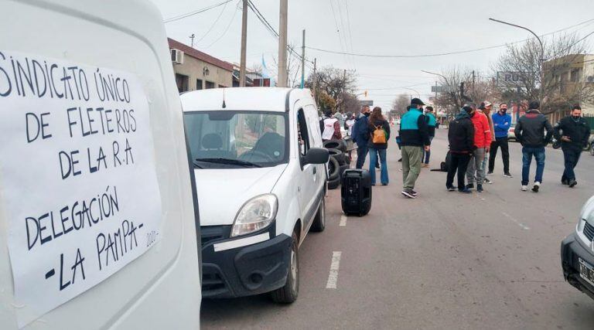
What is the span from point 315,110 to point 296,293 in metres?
3.80

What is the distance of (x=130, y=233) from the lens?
1.63 m

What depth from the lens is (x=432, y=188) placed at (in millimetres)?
11984

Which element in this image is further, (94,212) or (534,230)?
(534,230)

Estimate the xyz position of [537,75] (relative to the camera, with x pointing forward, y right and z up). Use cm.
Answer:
(4753, 2143, 798)

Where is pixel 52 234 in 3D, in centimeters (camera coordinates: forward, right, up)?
(124, -57, -16)

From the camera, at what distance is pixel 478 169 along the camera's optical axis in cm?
1127

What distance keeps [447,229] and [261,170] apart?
394cm

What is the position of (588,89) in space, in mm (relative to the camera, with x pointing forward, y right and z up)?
(45625, 24931, 6472)

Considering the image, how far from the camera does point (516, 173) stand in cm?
1501

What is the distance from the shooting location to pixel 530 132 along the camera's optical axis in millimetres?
11305

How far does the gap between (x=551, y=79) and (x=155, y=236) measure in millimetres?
50720

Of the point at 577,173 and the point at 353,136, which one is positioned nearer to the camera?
the point at 353,136

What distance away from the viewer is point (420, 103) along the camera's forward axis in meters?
10.6

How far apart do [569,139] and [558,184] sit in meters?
1.38

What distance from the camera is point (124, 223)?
1.59 meters

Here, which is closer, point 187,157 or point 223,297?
point 187,157

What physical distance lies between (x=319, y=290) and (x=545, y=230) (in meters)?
4.25

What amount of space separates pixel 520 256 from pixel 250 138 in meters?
3.56

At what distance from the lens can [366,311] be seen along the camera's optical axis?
4723 mm

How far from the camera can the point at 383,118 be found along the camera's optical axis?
11.9m

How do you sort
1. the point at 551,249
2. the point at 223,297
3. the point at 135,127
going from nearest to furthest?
the point at 135,127 < the point at 223,297 < the point at 551,249

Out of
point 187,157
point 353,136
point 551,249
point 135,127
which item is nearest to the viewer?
point 135,127
